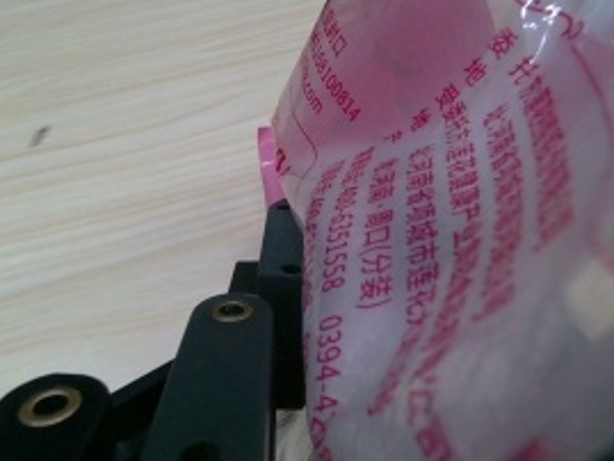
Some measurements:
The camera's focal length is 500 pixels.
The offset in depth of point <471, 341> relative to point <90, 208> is -5.8 in.
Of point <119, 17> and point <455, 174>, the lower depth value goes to point <455, 174>.
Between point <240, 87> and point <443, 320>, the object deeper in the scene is point <240, 87>.
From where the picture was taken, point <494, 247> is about 2.6 in away.
